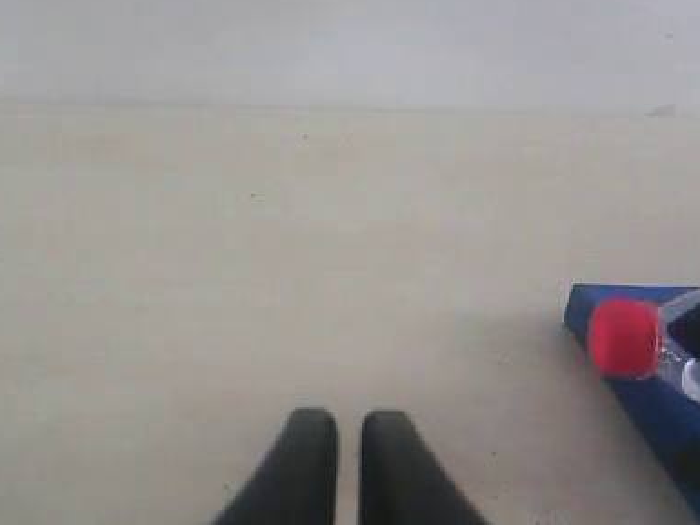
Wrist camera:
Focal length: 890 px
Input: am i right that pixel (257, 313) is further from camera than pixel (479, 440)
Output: yes
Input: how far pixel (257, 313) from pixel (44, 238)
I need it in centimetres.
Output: 14.9 centimetres
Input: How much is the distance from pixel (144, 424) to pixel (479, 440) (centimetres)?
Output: 15.3 centimetres
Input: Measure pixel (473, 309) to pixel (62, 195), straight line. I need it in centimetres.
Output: 28.1 centimetres
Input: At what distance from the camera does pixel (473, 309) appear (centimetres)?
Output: 50.4 centimetres
